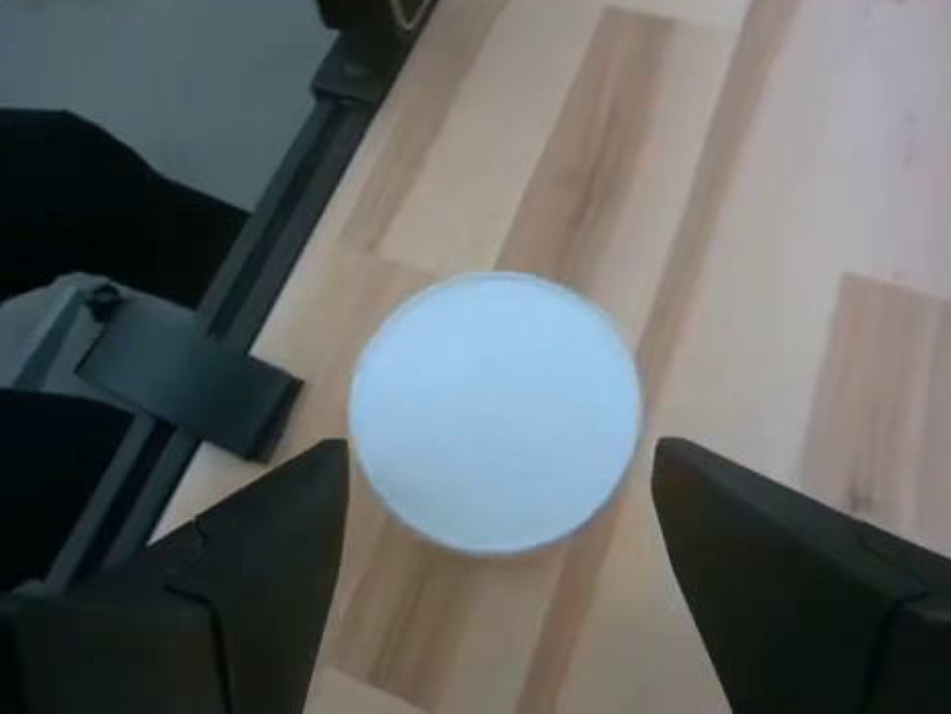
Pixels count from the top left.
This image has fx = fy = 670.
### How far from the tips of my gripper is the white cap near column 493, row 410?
From the end effector fingertips to the white cap near column 493, row 410 it is 9mm.

